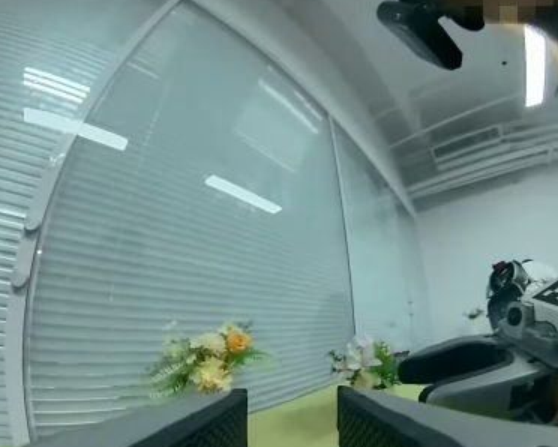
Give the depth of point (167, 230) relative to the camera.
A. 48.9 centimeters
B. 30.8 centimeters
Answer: A.
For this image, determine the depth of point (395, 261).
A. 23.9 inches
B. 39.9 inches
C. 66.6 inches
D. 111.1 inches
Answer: C.
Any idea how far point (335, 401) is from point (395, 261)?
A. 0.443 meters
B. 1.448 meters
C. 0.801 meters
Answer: B.
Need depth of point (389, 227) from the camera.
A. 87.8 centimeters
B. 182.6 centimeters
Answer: B.
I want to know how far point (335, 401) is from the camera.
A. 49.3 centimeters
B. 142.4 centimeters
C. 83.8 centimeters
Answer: A.
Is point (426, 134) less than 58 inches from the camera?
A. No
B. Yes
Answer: A.
